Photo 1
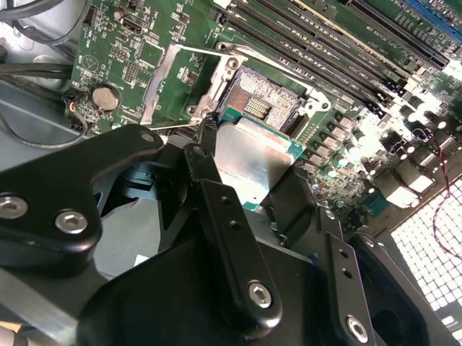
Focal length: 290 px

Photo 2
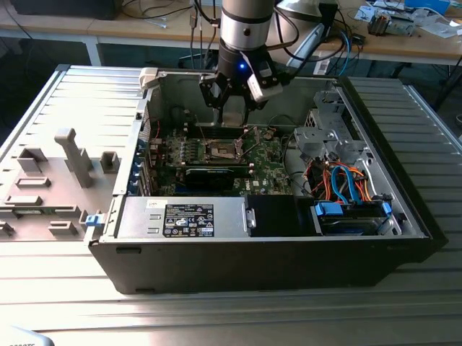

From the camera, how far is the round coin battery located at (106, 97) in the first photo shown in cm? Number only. 22.8
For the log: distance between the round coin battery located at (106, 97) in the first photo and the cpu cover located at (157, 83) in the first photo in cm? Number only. 8.1
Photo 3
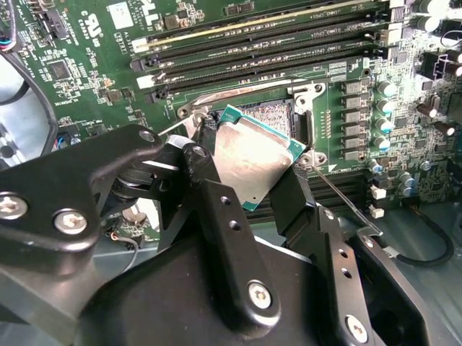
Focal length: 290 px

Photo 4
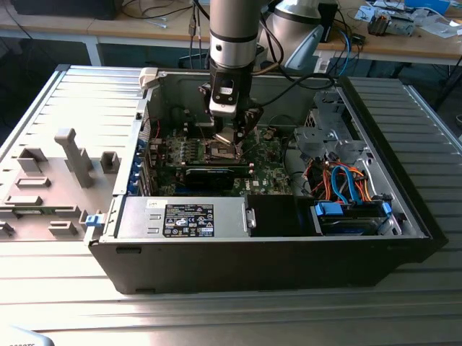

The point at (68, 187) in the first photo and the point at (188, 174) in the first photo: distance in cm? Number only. 4.1
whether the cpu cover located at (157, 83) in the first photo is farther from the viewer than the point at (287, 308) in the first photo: Yes
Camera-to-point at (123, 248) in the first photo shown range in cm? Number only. 18.9
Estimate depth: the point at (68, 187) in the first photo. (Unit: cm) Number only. 7.0
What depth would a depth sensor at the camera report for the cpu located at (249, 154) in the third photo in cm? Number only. 14.3
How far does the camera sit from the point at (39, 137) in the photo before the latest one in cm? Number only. 22.9
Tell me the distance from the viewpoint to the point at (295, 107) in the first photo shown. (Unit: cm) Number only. 23.2
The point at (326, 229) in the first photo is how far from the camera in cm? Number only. 11.1
